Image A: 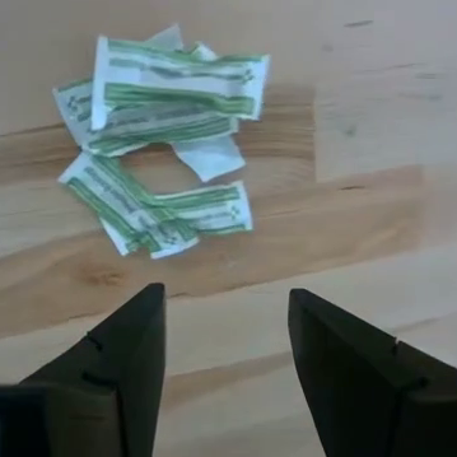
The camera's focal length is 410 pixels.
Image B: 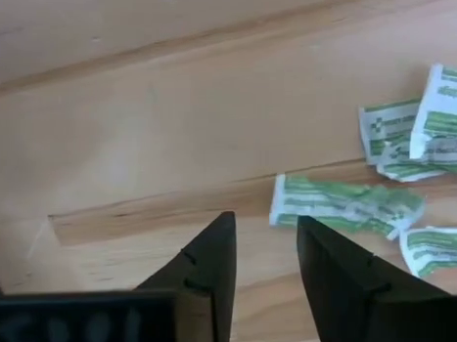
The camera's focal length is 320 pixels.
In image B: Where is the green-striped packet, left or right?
Right
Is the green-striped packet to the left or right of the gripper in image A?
Left
